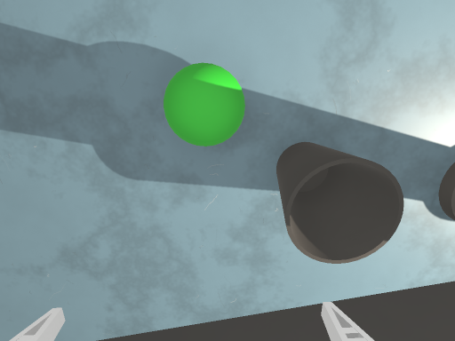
Image vertical correction to aim the gripper at the ball:
up
side shift to align with the cup:
right by 11.4 centimeters
point (178,265) distance (gripper tips):
23.8 centimeters
